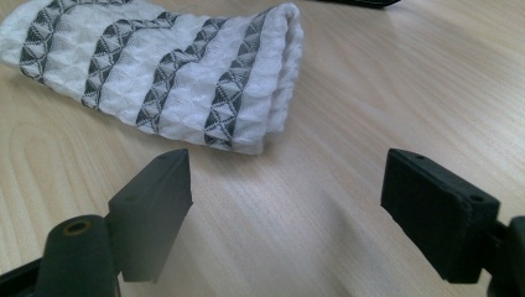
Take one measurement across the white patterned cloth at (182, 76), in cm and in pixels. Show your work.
Physical size: about 13.8 cm
Edge pixels: (23, 72), (295, 79)
Size in pixels = sqrt((295 - 23)^2 + (79 - 72)^2) = 272 px
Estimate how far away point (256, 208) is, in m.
0.123
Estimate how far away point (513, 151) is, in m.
0.147
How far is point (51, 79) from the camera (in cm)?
13.5
